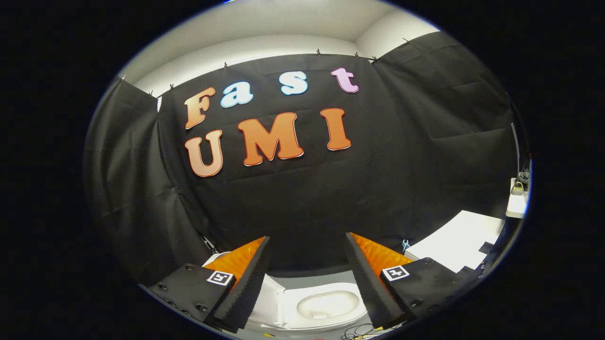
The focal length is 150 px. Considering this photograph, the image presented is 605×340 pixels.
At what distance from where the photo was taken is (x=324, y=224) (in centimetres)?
102.7

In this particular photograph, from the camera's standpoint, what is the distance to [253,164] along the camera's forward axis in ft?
3.059

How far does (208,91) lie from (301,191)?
3.837 feet

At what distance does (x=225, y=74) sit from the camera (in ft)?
2.874

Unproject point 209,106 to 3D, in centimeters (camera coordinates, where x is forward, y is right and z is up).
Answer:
(88.1, -72.8, 60.6)

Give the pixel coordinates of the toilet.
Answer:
(325, 304)

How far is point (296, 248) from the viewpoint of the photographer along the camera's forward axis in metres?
1.052

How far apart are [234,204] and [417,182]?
4.637 ft

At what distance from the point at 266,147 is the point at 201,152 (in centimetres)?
49.2

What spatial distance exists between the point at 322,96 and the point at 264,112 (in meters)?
0.425

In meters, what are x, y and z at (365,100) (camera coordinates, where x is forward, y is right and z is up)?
(1.015, 0.460, 0.683)

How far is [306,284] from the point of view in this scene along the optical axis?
3.718 ft

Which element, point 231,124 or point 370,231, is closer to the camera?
point 231,124

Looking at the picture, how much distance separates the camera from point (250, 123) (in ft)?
3.010

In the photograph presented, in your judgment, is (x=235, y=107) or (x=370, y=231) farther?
(x=370, y=231)

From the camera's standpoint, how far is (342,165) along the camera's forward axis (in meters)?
1.009

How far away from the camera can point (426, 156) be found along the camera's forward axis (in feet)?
3.081
